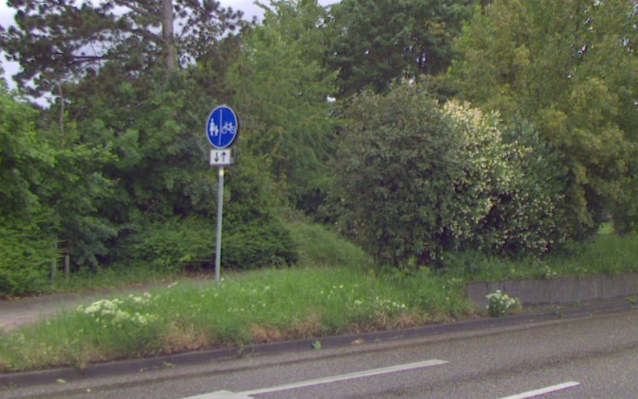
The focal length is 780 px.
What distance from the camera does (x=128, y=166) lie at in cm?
2273

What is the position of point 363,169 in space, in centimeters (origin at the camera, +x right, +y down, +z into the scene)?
(75, -48, 1292)

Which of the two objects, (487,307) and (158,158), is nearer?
(487,307)

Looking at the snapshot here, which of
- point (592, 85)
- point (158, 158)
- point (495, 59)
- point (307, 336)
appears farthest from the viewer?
point (158, 158)

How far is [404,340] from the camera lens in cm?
1044

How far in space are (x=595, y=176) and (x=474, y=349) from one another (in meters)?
7.08

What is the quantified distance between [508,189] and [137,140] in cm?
1000

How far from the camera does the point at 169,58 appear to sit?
22.5 metres

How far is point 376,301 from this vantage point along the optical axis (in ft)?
35.5

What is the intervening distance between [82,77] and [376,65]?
23.3m

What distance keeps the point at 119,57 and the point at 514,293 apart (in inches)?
536

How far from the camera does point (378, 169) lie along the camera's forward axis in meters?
12.6

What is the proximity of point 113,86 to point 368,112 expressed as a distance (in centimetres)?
864

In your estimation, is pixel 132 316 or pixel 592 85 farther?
pixel 592 85

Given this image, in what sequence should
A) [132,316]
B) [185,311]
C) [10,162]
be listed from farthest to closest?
[10,162]
[185,311]
[132,316]

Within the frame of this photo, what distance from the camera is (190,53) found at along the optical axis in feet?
84.1

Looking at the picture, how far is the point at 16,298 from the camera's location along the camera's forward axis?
1377 centimetres

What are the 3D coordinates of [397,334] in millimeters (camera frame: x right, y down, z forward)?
(1116, 1859, 11028)

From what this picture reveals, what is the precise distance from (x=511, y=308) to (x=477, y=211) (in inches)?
66.6

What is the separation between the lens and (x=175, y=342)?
28.6 ft

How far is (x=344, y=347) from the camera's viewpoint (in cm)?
977

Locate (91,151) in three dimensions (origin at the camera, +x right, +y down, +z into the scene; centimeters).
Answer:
(-459, -93, 1566)

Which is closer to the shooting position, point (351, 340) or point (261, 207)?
point (351, 340)
